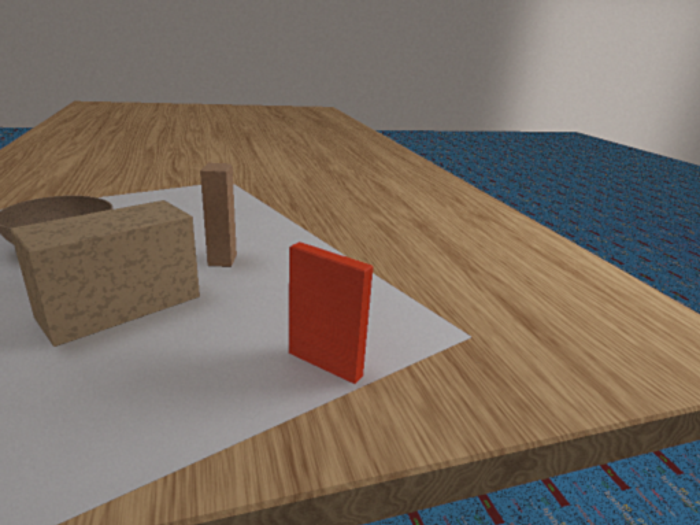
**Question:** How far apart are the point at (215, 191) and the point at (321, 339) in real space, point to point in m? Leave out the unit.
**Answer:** 0.15

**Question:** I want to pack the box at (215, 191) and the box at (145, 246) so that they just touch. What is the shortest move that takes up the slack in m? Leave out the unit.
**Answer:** 0.03

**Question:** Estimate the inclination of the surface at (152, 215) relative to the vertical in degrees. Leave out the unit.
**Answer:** 89

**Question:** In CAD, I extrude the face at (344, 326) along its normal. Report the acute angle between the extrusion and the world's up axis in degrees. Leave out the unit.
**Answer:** 90

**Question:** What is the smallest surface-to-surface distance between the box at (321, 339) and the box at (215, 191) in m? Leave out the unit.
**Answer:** 0.12

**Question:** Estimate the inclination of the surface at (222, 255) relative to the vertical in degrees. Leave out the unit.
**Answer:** 0

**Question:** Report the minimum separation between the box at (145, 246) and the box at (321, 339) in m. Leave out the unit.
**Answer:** 0.09

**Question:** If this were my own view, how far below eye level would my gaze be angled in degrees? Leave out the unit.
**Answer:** 26

